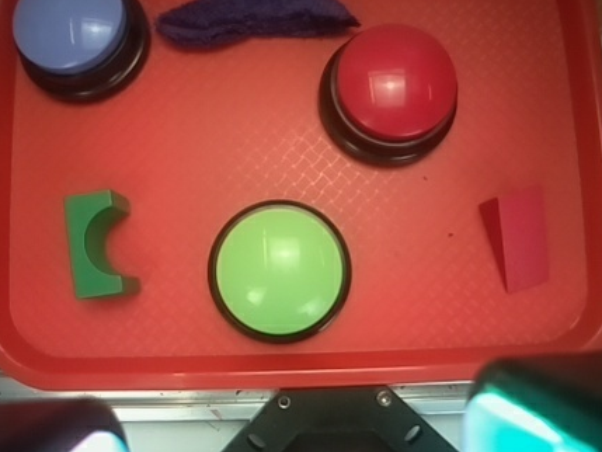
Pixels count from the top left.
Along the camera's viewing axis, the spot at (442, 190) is 302 millimetres out.
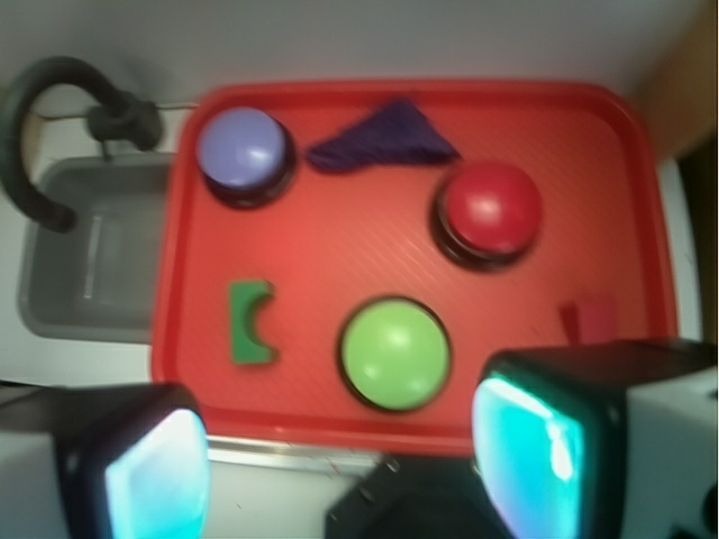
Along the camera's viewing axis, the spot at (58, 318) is 331 millimetres out.
